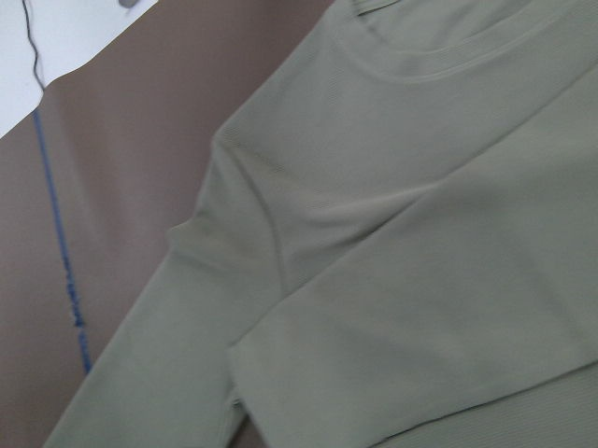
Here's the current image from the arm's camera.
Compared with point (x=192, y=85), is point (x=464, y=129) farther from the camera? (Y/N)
N
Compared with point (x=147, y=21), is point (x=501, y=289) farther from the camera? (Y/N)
N
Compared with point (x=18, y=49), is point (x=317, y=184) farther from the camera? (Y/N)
N
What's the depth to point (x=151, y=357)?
40.4 centimeters
